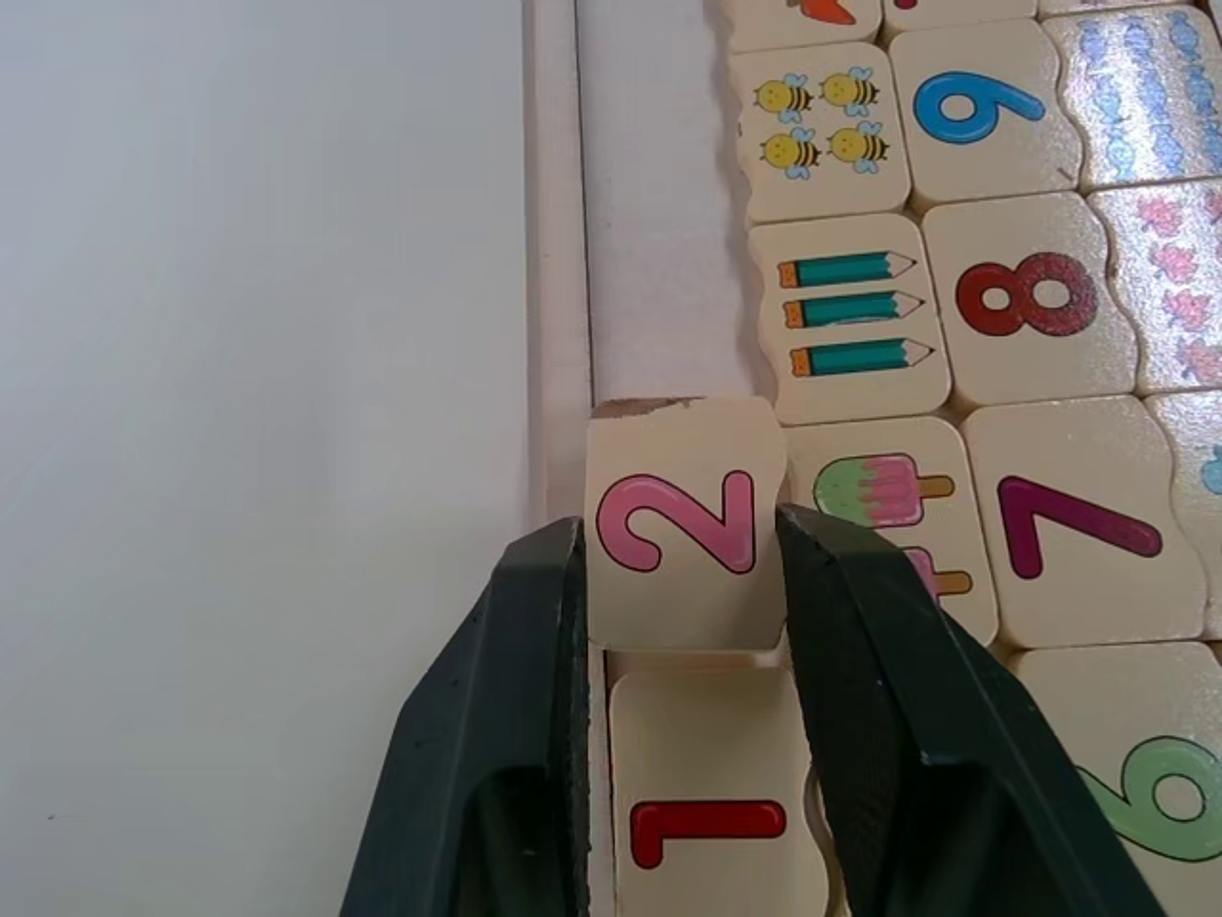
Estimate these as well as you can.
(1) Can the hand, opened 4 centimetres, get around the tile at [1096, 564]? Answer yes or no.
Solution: Yes.
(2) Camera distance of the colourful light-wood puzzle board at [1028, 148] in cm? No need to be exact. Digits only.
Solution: 12
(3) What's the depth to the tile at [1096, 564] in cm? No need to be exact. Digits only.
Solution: 10
